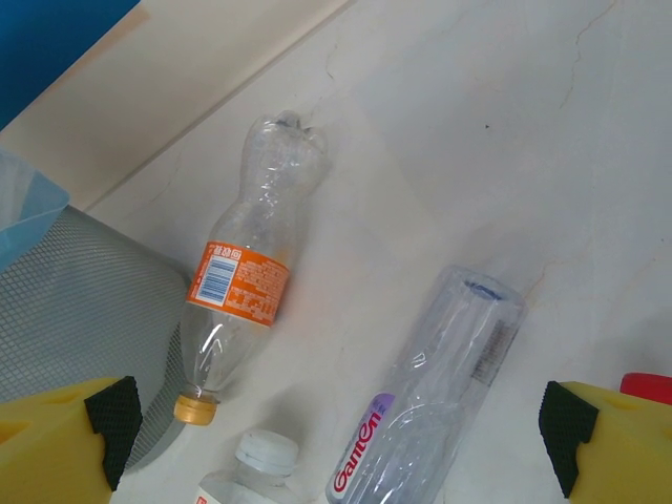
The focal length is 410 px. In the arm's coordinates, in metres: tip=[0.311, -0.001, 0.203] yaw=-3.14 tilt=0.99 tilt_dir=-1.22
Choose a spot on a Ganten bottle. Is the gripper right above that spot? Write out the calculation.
Ganten bottle: pixel (420, 410)
Where the gripper would land: (483, 427)
Offset right in the picture ≈ -0.024 m
Offset up in the picture ≈ 0.007 m
Picture right, in the arm's axes = (cos(yaw), sin(yaw)) = (cos(-3.14), sin(-3.14)) = (-1.000, -0.002)
Picture up, in the arm's axes = (-sin(yaw), cos(yaw)) = (0.002, -1.000)
Move = offset right · picture right + offset up · picture up = -0.024 · (-1.000, -0.002) + 0.007 · (0.002, -1.000) = (0.024, -0.007) m
New position = tip + move = (0.311, -0.001) + (0.024, -0.007) = (0.335, -0.008) m
Distance to move = √(0.024² + (-0.007)²) = 0.025 m
Lined up (within 0.02 m)? 0.025 ≥ 0.02, so no
